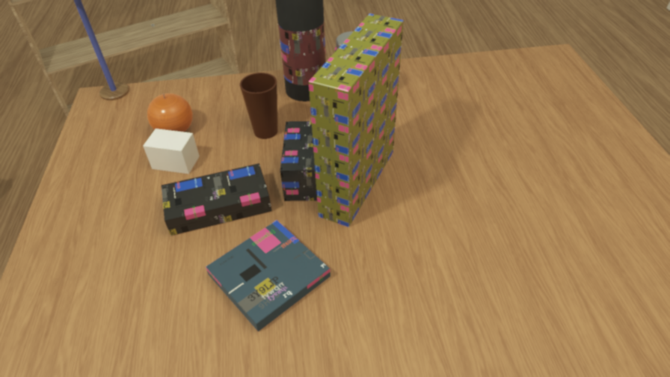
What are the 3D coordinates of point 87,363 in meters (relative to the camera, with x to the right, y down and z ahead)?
(-0.317, 0.224, 0.637)

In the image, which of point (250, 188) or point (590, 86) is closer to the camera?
point (250, 188)

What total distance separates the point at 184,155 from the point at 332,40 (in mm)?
1809

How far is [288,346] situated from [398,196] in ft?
1.030

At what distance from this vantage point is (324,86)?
0.612m

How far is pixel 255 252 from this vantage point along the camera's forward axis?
28.63 inches

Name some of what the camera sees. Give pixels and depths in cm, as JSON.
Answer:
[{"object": "box", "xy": [214, 199], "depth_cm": 78.1}, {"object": "cup", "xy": [261, 103], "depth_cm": 87.4}]

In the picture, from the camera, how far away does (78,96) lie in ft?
3.459

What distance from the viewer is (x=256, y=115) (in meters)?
0.897

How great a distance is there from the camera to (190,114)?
933 mm

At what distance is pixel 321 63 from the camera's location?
0.978 m

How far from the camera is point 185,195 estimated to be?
0.788m

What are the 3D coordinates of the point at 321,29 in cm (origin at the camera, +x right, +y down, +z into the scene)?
(-2.6, -29.8, 93.3)

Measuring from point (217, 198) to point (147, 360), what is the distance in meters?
0.257

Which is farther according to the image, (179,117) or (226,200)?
(179,117)

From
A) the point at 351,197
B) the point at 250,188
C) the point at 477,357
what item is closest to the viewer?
the point at 477,357

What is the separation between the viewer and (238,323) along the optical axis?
671mm

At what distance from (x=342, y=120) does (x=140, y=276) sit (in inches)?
14.85
